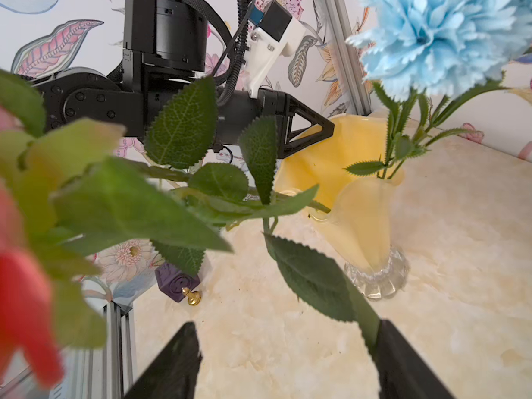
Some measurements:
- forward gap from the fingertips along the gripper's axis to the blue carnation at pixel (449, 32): 7 cm
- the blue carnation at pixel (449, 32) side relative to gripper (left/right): right
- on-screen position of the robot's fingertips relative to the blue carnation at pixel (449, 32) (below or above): below
